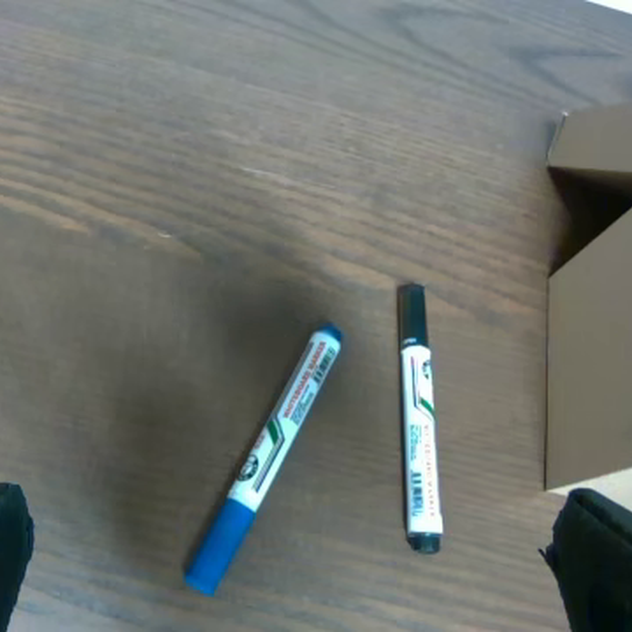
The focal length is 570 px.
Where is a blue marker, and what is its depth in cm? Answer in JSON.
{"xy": [236, 517], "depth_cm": 24.9}
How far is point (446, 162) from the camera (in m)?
0.385
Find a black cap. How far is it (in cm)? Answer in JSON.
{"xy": [411, 292], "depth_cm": 32.1}
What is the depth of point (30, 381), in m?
0.271
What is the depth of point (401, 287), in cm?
33.2
